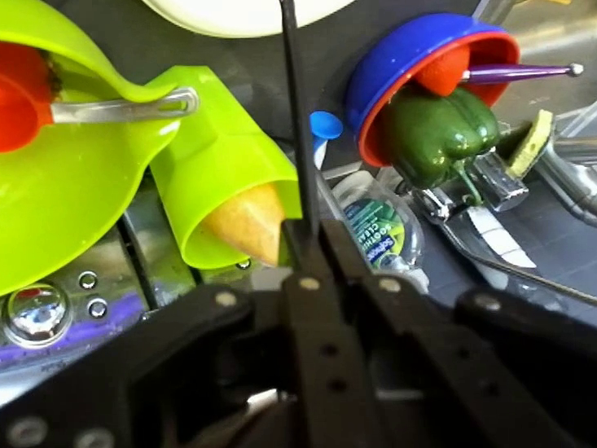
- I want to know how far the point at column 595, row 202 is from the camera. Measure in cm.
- 75.2 cm
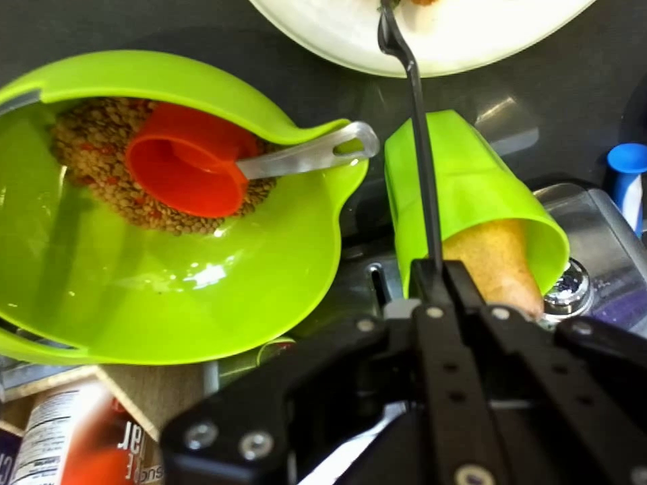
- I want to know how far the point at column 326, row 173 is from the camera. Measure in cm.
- 23.8 cm
